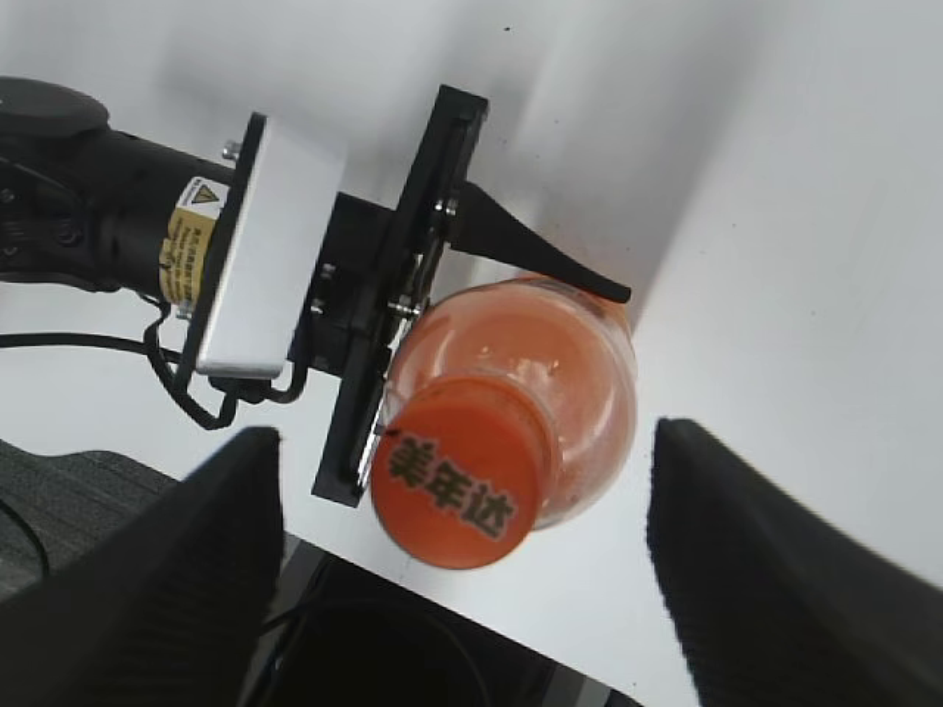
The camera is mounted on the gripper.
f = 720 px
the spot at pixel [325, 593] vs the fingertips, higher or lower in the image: lower
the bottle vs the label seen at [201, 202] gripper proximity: bottle
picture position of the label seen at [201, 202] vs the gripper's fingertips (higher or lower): higher
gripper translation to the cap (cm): left by 0.0, up by 0.7, back by 0.4
